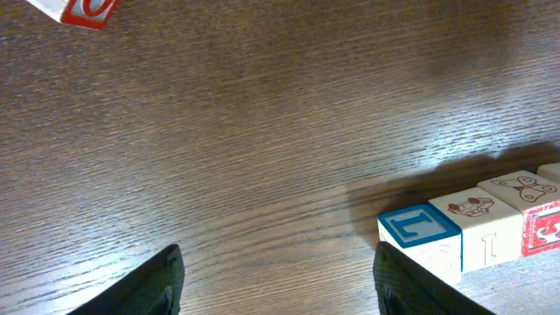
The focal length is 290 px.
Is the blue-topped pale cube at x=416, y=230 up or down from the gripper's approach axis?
Down

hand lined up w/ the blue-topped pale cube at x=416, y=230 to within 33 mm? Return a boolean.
False

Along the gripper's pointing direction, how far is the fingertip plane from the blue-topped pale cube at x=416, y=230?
4.3 cm

